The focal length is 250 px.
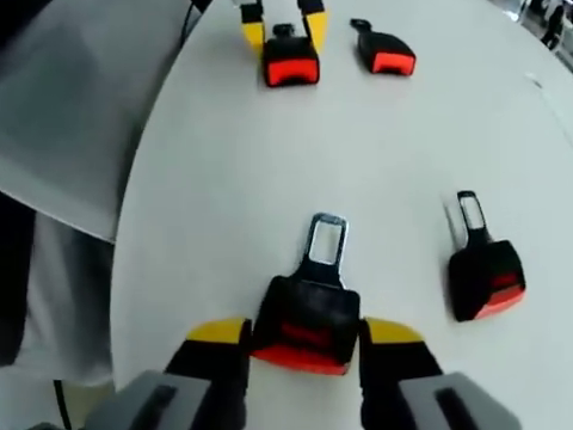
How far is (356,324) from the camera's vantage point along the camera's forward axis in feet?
0.35

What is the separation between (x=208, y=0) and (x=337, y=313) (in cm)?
61.1

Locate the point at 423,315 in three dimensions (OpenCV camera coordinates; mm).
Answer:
(81, 61, 126)

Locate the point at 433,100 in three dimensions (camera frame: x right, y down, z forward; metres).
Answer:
(0.145, -0.112, 0.200)

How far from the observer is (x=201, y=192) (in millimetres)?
169

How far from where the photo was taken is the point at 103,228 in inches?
6.61

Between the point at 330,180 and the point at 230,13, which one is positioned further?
the point at 230,13

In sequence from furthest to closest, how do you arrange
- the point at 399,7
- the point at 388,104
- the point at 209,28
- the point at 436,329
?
the point at 399,7 → the point at 209,28 → the point at 388,104 → the point at 436,329

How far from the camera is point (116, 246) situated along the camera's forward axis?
15.6cm

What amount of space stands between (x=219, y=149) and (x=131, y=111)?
0.474 ft

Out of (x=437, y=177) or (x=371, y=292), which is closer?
(x=371, y=292)

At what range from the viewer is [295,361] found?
9.9cm

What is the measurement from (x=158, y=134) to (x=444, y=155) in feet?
0.81

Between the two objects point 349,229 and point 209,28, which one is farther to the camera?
point 209,28

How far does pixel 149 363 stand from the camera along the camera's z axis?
12.2 centimetres

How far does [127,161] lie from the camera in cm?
20.6

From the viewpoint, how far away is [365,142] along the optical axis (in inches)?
7.04

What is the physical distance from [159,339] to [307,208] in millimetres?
127

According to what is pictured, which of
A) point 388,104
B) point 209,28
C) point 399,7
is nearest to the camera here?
point 388,104

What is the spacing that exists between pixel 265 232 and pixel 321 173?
55 mm

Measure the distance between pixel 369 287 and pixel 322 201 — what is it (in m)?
0.06

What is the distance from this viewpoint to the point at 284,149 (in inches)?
7.07

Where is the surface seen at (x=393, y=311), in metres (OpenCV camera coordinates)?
(0.061, 0.056, 0.129)
